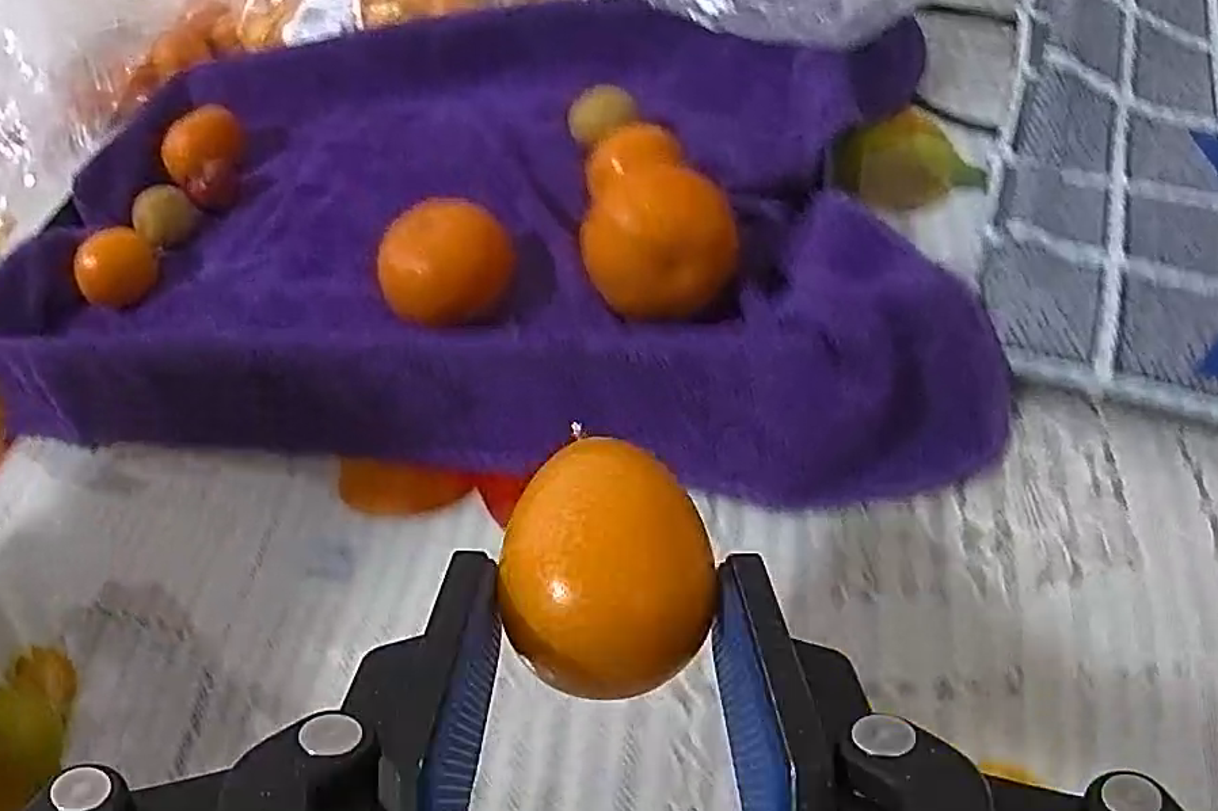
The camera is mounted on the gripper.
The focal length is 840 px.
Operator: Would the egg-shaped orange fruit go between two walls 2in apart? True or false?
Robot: True
